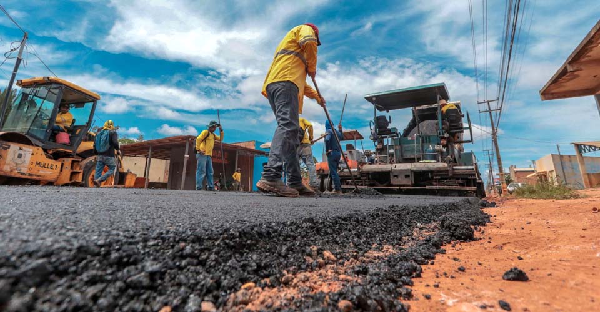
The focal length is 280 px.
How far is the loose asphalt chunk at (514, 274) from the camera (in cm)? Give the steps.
Edges: (502, 276), (528, 277)
Real size ≈ 9.7 cm
Size in pixels = √((528 - 502)² + (277 - 276)²) = 26 px
Depth = focal length · real size / size in pixels = 280 · 9.7 / 26 = 104.5 cm
